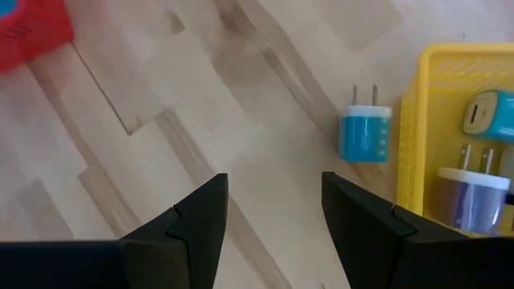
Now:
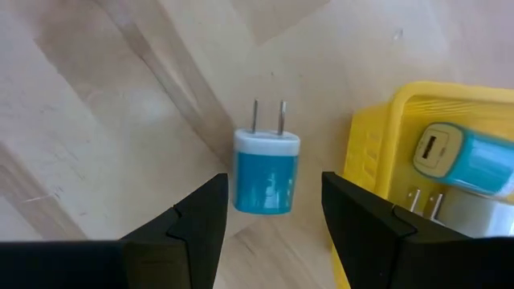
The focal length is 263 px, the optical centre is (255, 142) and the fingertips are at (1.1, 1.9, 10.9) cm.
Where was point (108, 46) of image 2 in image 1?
[252, 63]
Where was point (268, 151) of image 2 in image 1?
[368, 113]
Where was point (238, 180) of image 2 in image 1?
[345, 136]
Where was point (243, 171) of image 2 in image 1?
[348, 129]
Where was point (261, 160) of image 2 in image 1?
[362, 121]
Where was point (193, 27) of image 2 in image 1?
[307, 45]
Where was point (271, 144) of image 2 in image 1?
[370, 109]
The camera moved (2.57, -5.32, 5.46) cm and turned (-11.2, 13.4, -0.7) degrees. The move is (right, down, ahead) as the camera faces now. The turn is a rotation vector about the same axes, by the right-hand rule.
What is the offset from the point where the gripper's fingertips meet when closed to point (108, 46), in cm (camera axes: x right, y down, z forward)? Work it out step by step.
Same point in image 1: (252, 63)
Lens distortion: small
Without the rotation = (252, 63) rotated by (11.2, -13.4, 0.7) degrees = (187, -2)
Disparity in x = 187 - 108 = 79 px
Pixels from centre = 187 - 255 = -68 px
Depth = (focal length * move right - pixels from centre * move ahead) / disparity = (263 * 2.57 - (-68) * 5.46) / 79 = (675.91 - (-371.28)) / 79 = 1047.19 / 79 = 13.3 cm
Right of the camera: about -7.6 cm
Down from the camera: about -4.9 cm
From the fingertips = (right, down, depth) - fingertips = (-7.6, -4.9, 13.3) - (1.1, 1.9, 10.9) = (-8.7, -6.8, 2.4) cm
Between the fingers? no
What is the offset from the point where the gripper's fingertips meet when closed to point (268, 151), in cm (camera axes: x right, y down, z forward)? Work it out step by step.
Same point in image 1: (368, 113)
Lens distortion: small
Without the rotation = (368, 113) rotated by (11.2, -13.4, 0.7) degrees = (304, 64)
Disparity in y = 64 - 151 = -87 px
Pixels from centre = 64 - 142 = -78 px
Depth = (focal length * move down - pixels from centre * move ahead) / disparity = (263 * (-5.32) - (-78) * 5.46) / (-87) = (-1399.16 - (-425.88)) / (-87) = -973.28 / (-87) = 11.2 cm
Right of the camera = (x - centre x) * depth / focal length = (268 - 255) * 11.2 / 263 = 0.6 cm
Down from the camera = (y - centre y) * depth / focal length = (151 - 142) * 11.2 / 263 = 0.4 cm
From the fingertips = (right, down, depth) - fingertips = (0.6, 0.4, 11.2) - (1.1, 1.9, 10.9) = (-0.5, -1.5, 0.3) cm
Between the fingers? maybe
